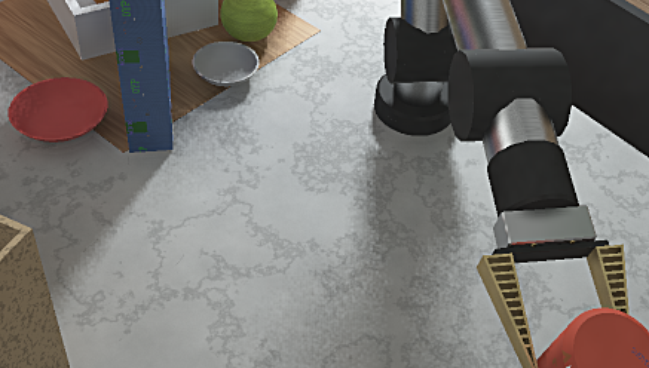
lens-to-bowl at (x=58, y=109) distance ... 1.10 metres
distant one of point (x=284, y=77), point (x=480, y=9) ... Point (x=284, y=77)
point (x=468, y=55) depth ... 0.73 metres
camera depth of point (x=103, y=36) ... 1.16 metres
